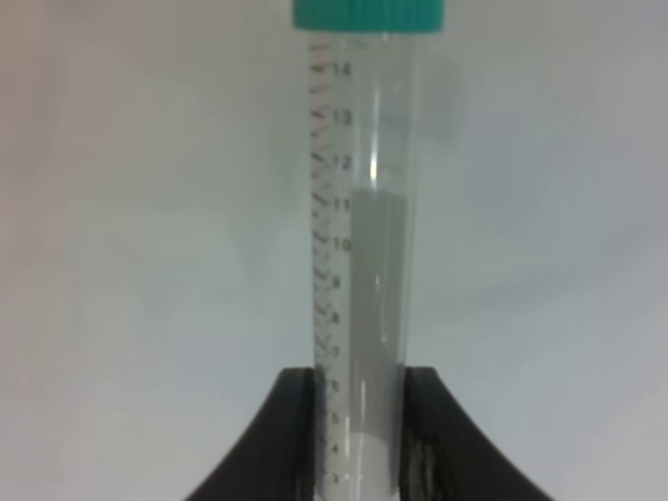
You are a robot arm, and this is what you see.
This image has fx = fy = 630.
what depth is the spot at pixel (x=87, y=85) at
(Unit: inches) ~8.2 in
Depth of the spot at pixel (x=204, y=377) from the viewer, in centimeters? ~23.6 cm
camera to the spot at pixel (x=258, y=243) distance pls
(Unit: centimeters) ~22.3 cm
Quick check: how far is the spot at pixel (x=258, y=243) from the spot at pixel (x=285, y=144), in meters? ~0.036 m
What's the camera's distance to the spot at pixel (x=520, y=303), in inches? ~9.0 in
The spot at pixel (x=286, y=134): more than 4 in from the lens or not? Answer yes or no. yes
